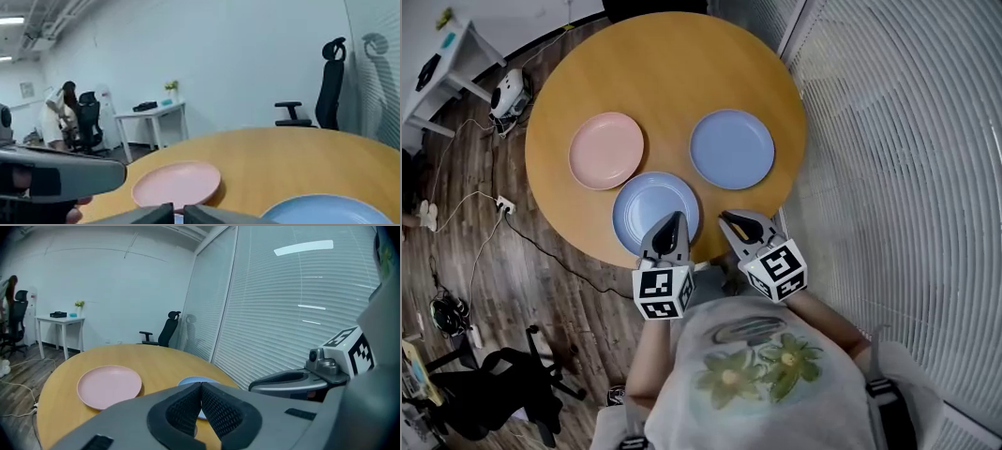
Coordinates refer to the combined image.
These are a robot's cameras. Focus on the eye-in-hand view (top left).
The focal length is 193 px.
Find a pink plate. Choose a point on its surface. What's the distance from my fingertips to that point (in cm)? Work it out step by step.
Where the fingertips would meet: pixel (164, 200), depth ~ 10.7 cm
Pink plate: pixel (177, 183), depth ~ 57.7 cm
Ahead = object depth - fingertip depth = 57.7 - 10.7 = 47.0 cm
Right of the fingertips ~ 1.1 cm
Down from the fingertips ~ 17.7 cm
Straight-line distance = sqrt(ahead**2 + right**2 + down**2) = sqrt(47.0**2 + 1.1**2 + 17.7**2) = 50.2 cm
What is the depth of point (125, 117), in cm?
262.9
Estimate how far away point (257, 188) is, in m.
0.469
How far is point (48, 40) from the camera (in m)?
4.471
